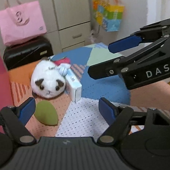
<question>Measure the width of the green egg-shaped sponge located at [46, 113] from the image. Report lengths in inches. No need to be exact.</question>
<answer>2 inches</answer>
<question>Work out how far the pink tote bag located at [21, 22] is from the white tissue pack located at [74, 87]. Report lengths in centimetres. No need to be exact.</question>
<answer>77 centimetres</answer>
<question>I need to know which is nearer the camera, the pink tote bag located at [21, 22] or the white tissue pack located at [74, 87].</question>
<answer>the white tissue pack</answer>
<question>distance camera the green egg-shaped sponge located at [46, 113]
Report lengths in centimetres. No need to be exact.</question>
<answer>23 centimetres</answer>
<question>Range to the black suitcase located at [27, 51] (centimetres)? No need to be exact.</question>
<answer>88 centimetres</answer>
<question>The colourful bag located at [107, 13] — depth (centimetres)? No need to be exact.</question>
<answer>82 centimetres</answer>
